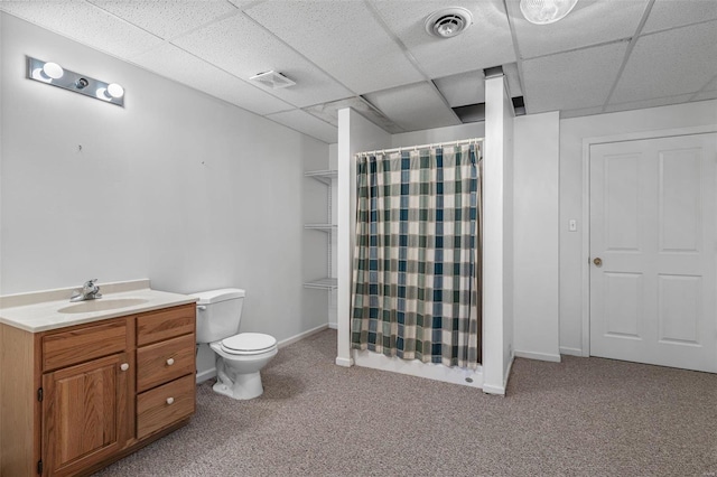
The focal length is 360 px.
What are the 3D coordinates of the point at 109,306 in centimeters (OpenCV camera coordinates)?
(-140, 38, 203)

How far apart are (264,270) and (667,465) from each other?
3055 mm

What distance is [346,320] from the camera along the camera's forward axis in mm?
3199

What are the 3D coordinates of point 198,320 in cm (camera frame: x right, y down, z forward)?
(-115, 59, 262)

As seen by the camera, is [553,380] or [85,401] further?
[553,380]

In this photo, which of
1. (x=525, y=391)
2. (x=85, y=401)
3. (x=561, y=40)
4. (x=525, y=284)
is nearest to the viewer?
(x=85, y=401)

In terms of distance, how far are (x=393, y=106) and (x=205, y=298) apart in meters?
2.18

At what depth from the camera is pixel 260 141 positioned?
133 inches

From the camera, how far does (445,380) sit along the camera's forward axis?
9.34ft

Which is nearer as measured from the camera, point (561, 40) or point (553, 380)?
point (561, 40)

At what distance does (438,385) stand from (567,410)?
85cm

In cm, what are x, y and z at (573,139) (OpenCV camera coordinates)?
(200, -92, 339)

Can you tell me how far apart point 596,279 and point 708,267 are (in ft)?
2.60

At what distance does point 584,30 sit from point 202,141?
8.59 ft

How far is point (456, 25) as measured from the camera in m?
1.89

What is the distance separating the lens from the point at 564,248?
3.43 meters

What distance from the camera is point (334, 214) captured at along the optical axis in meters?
4.37

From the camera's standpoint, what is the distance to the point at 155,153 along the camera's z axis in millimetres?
2520

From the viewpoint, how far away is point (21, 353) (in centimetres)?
159

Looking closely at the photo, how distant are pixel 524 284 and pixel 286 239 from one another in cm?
237

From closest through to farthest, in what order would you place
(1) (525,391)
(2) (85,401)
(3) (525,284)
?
(2) (85,401)
(1) (525,391)
(3) (525,284)

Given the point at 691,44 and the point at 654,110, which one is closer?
the point at 691,44

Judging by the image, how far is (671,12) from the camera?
1.79 meters
